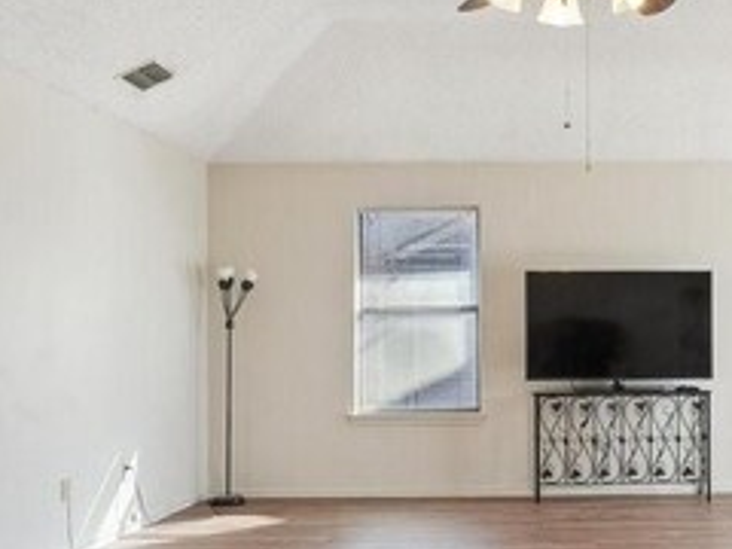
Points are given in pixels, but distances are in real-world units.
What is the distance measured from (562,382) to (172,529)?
2.80 m

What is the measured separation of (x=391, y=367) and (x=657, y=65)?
2888 millimetres

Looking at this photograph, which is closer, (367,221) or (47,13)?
(47,13)

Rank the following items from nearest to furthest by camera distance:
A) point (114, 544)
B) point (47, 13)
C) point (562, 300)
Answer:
point (47, 13), point (114, 544), point (562, 300)

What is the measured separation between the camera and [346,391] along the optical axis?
7488mm

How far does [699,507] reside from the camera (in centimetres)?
633

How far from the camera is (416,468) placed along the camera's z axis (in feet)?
24.1

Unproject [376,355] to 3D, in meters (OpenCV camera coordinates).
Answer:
(0.11, 0.62, 7.61)

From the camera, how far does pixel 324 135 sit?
7495 mm

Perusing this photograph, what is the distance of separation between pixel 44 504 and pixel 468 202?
11.8 feet

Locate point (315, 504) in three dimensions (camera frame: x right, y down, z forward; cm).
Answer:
(-34, 165, 720)

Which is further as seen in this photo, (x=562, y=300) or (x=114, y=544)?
(x=562, y=300)

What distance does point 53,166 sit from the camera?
558cm

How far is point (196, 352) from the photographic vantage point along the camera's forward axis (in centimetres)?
752

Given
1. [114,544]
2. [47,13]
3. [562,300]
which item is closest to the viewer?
[47,13]

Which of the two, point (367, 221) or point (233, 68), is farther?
point (367, 221)

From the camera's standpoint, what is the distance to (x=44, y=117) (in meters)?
5.52

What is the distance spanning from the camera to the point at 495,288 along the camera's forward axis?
24.2 ft

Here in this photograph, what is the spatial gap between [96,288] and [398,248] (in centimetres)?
242

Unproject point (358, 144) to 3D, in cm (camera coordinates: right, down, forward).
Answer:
(-1, -91, 753)

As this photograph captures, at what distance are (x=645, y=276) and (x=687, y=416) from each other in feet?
3.59

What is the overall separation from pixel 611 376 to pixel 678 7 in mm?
2539

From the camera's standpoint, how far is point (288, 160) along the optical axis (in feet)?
25.3
